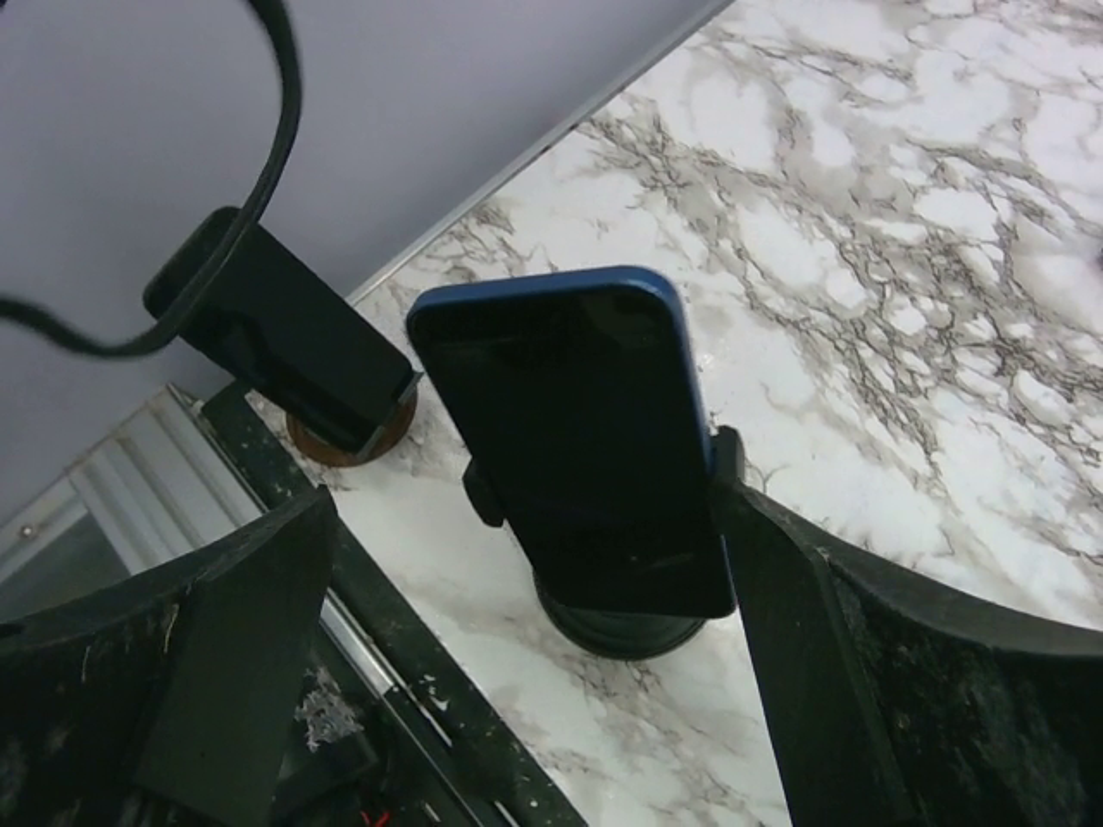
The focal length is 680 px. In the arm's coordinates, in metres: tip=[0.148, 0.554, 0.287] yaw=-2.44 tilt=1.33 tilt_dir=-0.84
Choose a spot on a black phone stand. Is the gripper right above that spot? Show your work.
Black phone stand: pixel (617, 636)
Spot straight below the gripper: (576, 601)
Gap right in the image ≈ 0.009 m
Gap up in the image ≈ 0.006 m (as if seen from straight overhead; perspective puts the point's pixel below the landing spot)
Image right, in the arm's axes = (cos(yaw), sin(yaw)) = (cos(-2.44), sin(-2.44)) = (-0.764, -0.645)
Image up, in the arm's axes = (-sin(yaw), cos(yaw)) = (0.645, -0.764)
Move = gap right × image right + gap up × image up = 0.009 × (-0.764, -0.645) + 0.006 × (0.645, -0.764) = (-0.003, -0.010) m
New position = tip + move = (0.148, 0.554) + (-0.003, -0.010) = (0.145, 0.544) m
Length of the move = √((-0.003)² + (-0.010)²) = 0.010 m
Lined up (within 0.02 m)? 0.010 < 0.02, so yes
